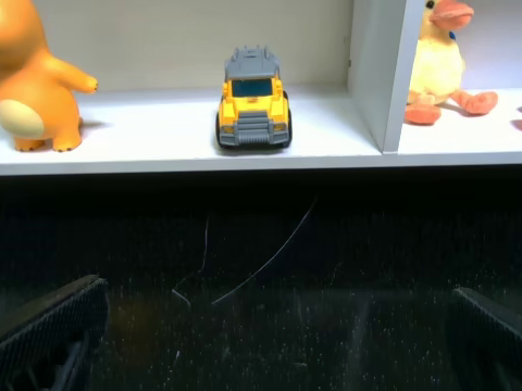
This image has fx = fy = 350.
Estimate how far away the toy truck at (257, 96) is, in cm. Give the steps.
Actual size ≈ 5.3 cm
Edges: (222, 98), (288, 96)
Size in pixels = √((288 − 222)² + (98 − 96)²) = 66 px
Depth = focal length × actual size / size in pixels = 350 × 5.3 / 66 = 28.1 cm
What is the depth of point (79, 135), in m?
0.352
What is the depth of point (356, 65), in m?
0.377
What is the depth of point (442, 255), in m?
0.318
